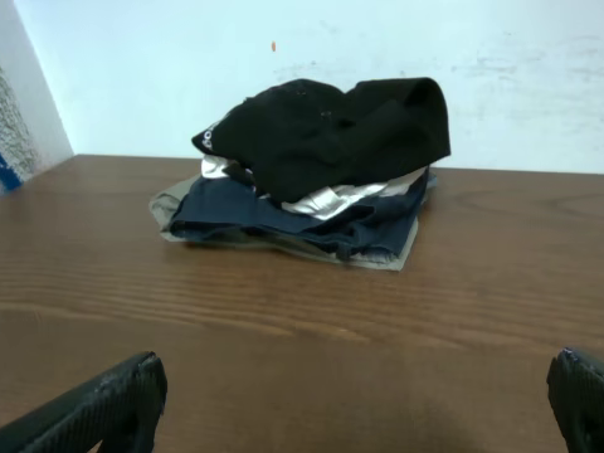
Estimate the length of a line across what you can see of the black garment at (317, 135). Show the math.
True span: about 23.5 cm
Endpoints: (226, 157), (445, 106)
Apparent span = sqrt((445 - 226)^2 + (157 - 106)^2) = 225 px
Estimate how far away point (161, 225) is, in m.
0.432
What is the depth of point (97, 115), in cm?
63.6
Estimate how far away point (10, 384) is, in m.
0.291
